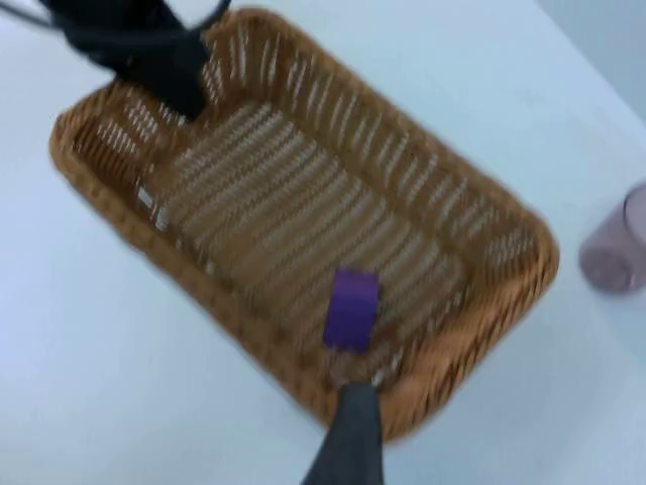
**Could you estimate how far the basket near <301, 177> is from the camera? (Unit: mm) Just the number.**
558

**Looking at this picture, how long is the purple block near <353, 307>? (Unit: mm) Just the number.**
62

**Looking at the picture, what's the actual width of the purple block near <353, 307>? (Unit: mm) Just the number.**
36

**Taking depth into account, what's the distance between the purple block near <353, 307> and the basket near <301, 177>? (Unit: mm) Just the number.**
152

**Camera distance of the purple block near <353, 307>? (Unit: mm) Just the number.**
465

